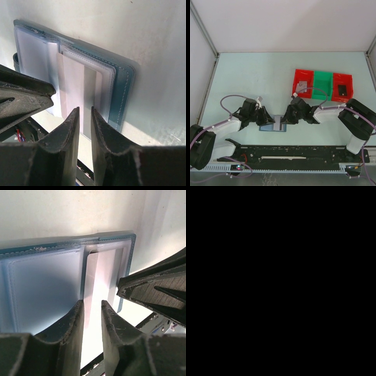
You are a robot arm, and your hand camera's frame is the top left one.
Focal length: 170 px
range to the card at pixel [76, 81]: 0.15 metres
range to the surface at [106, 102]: 0.14 metres
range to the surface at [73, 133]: 0.09 metres
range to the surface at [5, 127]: 0.16 metres
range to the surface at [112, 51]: 0.12 metres
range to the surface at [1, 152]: 0.03 metres
